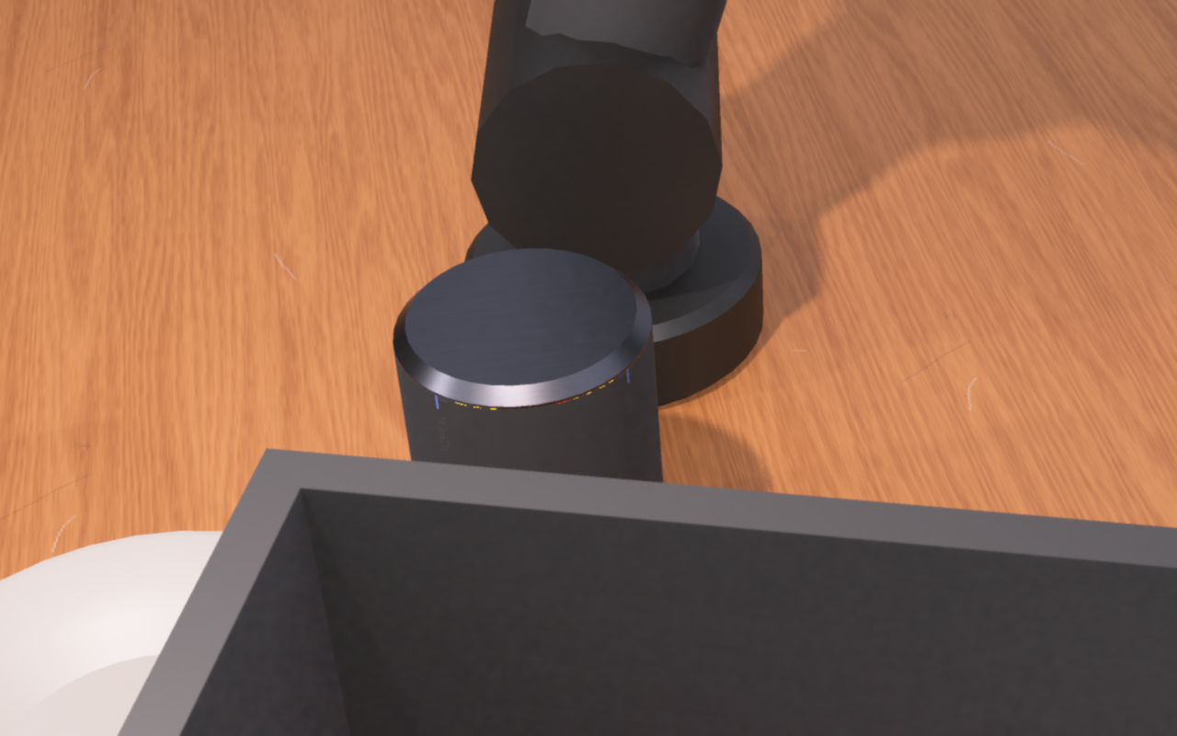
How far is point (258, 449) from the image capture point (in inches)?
29.61

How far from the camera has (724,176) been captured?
86.9cm

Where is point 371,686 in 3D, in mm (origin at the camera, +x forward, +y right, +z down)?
(419, -42, 61)

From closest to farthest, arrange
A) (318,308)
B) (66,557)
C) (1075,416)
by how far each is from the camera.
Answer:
(66,557) < (1075,416) < (318,308)

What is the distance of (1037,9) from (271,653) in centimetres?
66.3

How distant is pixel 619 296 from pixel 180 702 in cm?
28.9

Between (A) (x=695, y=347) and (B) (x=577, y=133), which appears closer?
(B) (x=577, y=133)

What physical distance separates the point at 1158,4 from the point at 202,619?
69.8cm

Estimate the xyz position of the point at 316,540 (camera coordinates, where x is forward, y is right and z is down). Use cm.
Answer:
(39.7, -5.0, 3.2)

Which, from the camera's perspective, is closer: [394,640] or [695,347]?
[394,640]

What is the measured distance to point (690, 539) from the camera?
37.7 cm

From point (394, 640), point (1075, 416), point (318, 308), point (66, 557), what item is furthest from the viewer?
point (318, 308)

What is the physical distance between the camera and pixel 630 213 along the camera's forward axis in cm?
71.0

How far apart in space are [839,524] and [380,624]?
9.2 cm

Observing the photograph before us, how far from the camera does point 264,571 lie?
375 mm

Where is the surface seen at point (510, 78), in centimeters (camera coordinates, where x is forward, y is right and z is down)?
(68.9, -2.5, -9.2)

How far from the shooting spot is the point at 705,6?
27.08 inches

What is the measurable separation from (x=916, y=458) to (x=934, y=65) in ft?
0.855

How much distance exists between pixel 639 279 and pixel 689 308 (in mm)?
20

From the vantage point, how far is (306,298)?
32.38 inches

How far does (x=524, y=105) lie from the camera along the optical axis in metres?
0.686

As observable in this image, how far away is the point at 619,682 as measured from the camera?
15.87 inches

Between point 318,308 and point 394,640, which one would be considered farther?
point 318,308
